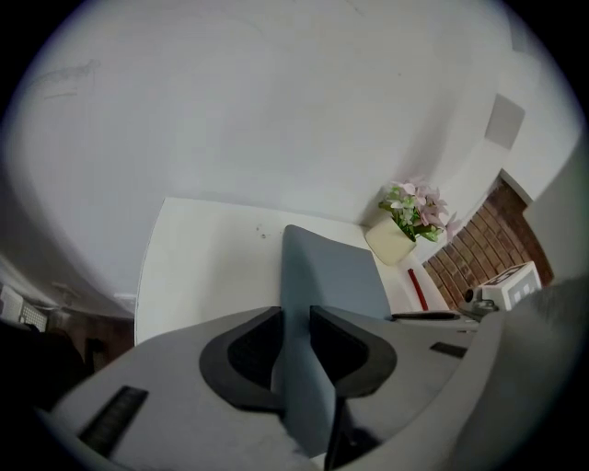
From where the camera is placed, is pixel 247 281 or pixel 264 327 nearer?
pixel 264 327

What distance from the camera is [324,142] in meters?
0.17

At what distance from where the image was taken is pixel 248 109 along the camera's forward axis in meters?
0.11

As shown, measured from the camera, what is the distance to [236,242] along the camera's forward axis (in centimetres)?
14.3

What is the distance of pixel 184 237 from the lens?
0.12 metres

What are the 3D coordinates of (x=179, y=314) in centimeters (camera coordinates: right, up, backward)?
(-8.4, -5.7, -7.4)

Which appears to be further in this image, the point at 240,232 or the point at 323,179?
the point at 323,179

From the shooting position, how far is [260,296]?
11.7 centimetres

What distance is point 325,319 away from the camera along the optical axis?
3.10 inches

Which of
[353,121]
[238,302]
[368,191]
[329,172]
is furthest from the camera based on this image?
[368,191]

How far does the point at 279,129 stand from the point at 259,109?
32mm

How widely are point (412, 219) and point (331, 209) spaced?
175mm

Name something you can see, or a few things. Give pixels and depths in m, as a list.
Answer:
- grey book [332, 270]: 0.152 m

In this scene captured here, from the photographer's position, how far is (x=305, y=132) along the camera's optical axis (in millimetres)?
151

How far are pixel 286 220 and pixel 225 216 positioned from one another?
0.09 metres

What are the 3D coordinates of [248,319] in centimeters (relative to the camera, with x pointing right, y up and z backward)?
(-3.0, -5.3, -7.8)

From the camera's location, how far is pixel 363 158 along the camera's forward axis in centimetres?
21.1

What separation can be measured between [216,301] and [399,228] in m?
0.33
